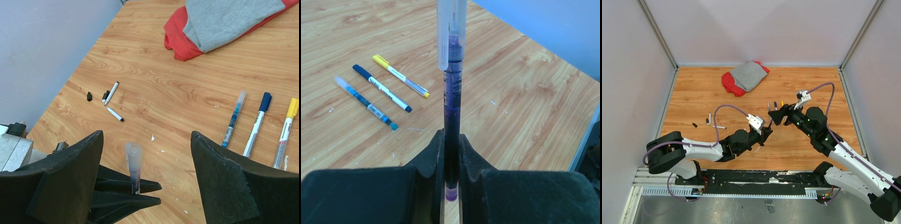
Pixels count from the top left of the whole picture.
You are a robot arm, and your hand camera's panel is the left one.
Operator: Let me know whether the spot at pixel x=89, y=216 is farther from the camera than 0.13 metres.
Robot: yep
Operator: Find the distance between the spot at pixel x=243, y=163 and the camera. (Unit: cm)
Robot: about 8.3 centimetres
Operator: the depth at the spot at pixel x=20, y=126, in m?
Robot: about 0.159 metres
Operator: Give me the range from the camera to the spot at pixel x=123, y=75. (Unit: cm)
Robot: about 57.8 centimetres
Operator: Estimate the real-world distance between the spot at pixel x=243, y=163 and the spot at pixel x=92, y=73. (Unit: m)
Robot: about 0.650 metres
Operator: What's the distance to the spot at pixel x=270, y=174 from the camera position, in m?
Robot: about 0.065 metres
